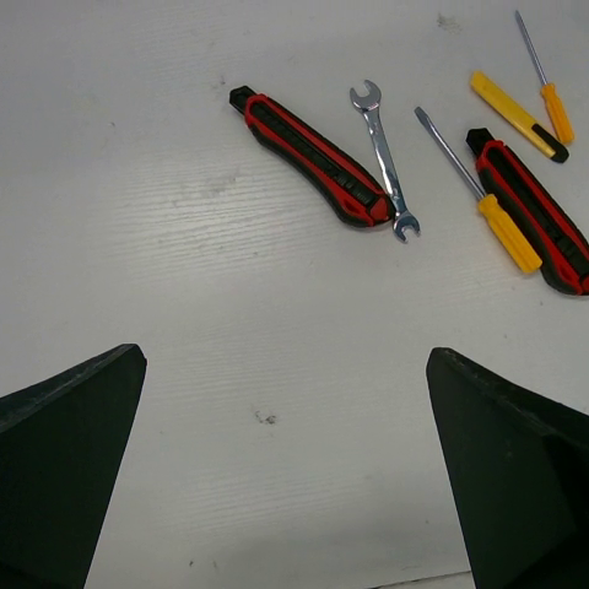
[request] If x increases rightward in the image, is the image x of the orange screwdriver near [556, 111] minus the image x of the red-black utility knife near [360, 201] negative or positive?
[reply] positive
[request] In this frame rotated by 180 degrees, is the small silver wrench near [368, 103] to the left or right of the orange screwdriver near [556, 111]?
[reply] right
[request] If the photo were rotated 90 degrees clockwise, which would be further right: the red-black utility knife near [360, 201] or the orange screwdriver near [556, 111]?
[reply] the orange screwdriver
